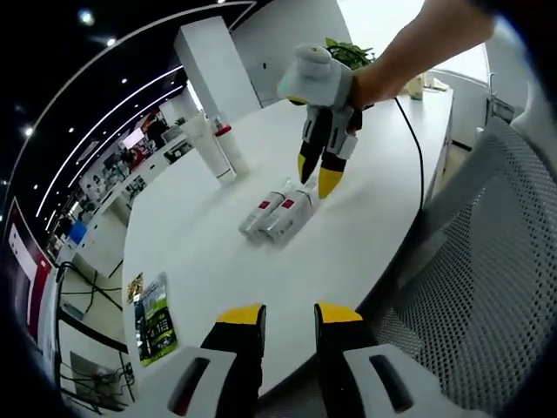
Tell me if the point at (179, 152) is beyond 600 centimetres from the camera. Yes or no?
No.
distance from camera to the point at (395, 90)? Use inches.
6.2 inches.
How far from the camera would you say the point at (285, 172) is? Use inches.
15.0 inches.
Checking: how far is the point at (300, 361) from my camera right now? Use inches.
5.5 inches.
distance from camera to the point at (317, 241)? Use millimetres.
235 millimetres.
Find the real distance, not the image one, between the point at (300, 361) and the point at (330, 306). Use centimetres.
9.6 centimetres.
